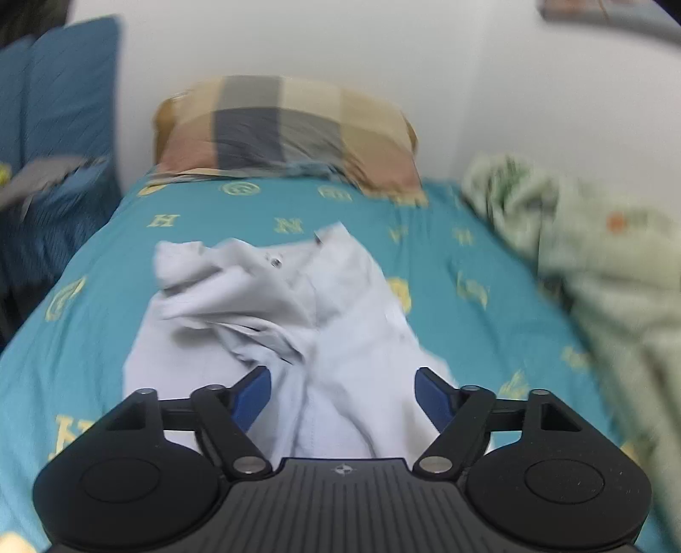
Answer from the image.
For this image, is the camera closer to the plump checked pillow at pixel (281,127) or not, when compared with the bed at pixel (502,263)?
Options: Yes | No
No

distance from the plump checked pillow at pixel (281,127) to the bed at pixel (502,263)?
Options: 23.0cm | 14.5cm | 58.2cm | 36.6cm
58.2cm

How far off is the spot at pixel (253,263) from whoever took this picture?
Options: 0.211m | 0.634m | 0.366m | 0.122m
0.211m

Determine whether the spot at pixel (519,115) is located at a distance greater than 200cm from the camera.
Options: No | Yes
No

